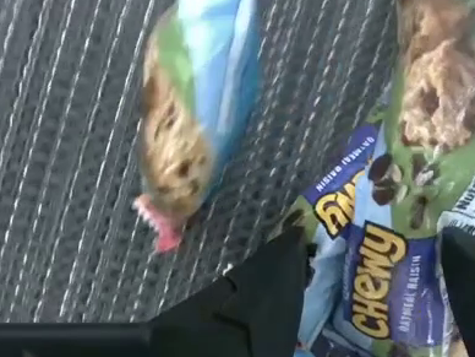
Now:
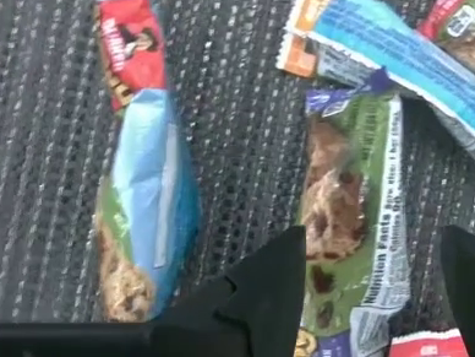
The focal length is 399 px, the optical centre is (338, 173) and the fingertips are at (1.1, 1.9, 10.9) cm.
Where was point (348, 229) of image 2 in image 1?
[461, 115]
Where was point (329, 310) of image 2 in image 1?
[422, 210]
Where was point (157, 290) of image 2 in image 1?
[216, 159]
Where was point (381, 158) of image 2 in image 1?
out of view
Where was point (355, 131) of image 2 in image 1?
out of view
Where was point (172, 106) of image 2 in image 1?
out of view
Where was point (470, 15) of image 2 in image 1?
out of view
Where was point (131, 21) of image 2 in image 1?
out of view
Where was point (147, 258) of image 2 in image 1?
[210, 118]
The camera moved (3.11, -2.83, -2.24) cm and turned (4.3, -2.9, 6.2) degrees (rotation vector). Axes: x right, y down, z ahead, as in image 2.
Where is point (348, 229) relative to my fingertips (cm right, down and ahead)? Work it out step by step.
Match in image 1: (461, 115)
Lens distortion: small
With the camera's turn undone = (461, 115) rotated by (-4.3, 2.9, -6.2) degrees = (477, 130)
Shift in x = 477 - 348 = 129 px
Pixels from centre = 477 - 338 = 139 px
Depth = (focal length * move right - pixels from centre * move ahead) / shift = (399 * 3.11 - 139 * (-2.24)) / 129 = (1240.89 - (-311.36)) / 129 = 1552.25 / 129 = 12.0 cm
Right of the camera = (x - centre x) * depth / focal length = (348 - 338) * 12.0 / 399 = 0.3 cm
Down from the camera = (y - centre y) * depth / focal length = (229 - 173) * 12.0 / 399 = 1.7 cm
From the fingertips = (right, down, depth) - fingertips = (0.3, 1.7, 12.0) - (1.1, 1.9, 10.9) = (-0.8, -0.2, 1.1) cm
Between the fingers? maybe
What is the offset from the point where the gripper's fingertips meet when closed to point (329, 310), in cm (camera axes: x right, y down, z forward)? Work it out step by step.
Match in image 1: (422, 210)
Lens distortion: small
With the camera's turn undone = (422, 210) rotated by (-4.3, 2.9, -6.2) degrees = (449, 230)
Shift in x = 449 - 329 = 120 px
Pixels from centre = 449 - 338 = 111 px
Depth = (focal length * move right - pixels from centre * move ahead) / shift = (399 * 3.11 - 111 * (-2.24)) / 120 = (1240.89 - (-248.64)) / 120 = 1489.53 / 120 = 12.4 cm
Right of the camera = (x - centre x) * depth / focal length = (329 - 338) * 12.4 / 399 = -0.3 cm
Down from the camera = (y - centre y) * depth / focal length = (310 - 173) * 12.4 / 399 = 4.3 cm
From the fingertips = (right, down, depth) - fingertips = (-0.3, 4.3, 12.4) - (1.1, 1.9, 10.9) = (-1.4, 2.4, 1.5) cm
Between the fingers? no
